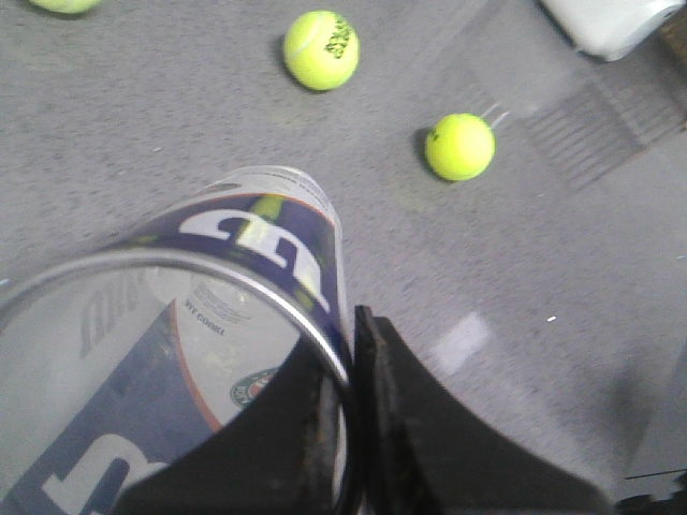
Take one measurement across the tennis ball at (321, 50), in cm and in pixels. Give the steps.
Physical size: about 6.5 cm
Opposite edges: (283, 50), (359, 50)
Size in the image = 359 - 283 = 76 px
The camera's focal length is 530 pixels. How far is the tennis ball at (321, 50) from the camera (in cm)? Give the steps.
Distance from the camera = focal length * physical size / size in the image = 530 * 6.5 / 76 = 45.3 cm
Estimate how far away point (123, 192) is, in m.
0.339
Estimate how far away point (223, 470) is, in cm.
6.1
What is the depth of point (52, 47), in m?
0.356
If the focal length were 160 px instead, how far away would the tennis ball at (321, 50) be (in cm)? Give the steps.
Distance from the camera = focal length * physical size / size in the image = 160 * 6.5 / 76 = 13.7 cm
